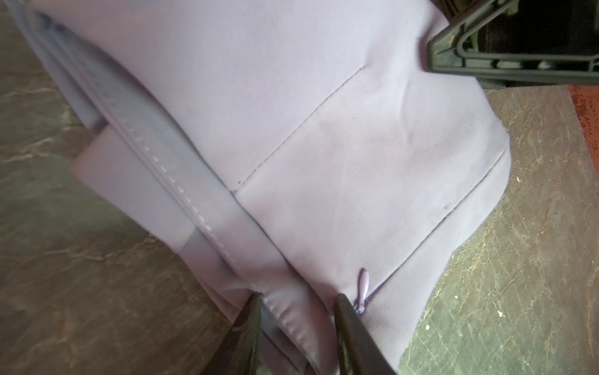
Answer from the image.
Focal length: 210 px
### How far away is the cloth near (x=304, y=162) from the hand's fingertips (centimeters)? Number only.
6.1

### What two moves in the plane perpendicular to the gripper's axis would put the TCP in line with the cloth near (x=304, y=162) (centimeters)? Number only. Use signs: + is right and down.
[0.3, -5.3]

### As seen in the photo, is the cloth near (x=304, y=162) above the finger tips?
yes

